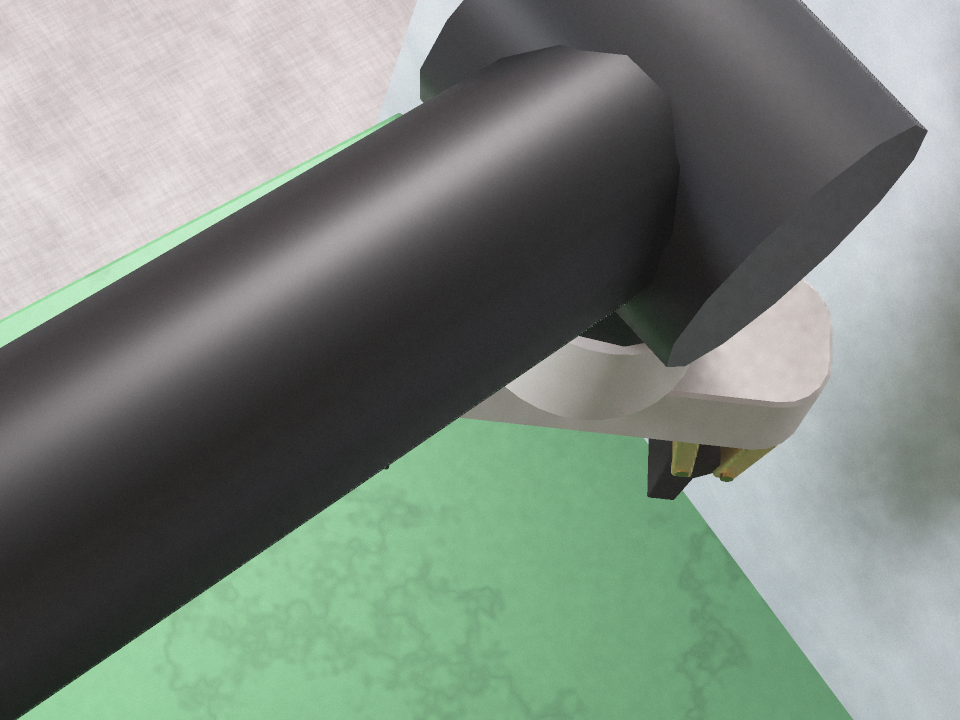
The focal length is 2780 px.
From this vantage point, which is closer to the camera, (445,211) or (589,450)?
(445,211)

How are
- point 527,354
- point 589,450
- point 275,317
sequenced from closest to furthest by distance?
point 275,317, point 527,354, point 589,450

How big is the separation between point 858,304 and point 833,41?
27.4 cm

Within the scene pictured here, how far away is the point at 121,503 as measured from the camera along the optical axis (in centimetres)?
57.3

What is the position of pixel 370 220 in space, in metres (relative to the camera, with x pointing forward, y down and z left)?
(0.629, -0.032, 0.025)

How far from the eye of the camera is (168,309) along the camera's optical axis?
1.970 feet

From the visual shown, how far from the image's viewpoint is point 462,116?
66.2 cm

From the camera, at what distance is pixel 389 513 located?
1112mm

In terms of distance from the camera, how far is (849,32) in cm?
89.3

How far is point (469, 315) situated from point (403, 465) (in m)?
0.492

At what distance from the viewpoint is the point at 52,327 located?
602 mm

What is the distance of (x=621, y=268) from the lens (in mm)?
671

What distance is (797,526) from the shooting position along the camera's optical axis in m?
1.077

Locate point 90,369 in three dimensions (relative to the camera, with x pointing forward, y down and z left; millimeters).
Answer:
(584, 2, 82)

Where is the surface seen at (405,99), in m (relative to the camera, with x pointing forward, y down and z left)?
(1.184, -0.111, 0.032)

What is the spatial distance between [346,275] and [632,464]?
53.7 cm

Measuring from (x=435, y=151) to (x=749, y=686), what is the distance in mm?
509

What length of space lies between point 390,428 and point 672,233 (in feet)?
0.327

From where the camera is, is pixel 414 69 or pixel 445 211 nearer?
pixel 445 211

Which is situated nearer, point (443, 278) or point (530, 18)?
point (443, 278)

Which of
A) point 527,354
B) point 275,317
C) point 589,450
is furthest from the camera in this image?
point 589,450

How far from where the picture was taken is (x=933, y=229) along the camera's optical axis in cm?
90.6

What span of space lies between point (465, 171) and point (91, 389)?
0.114 meters
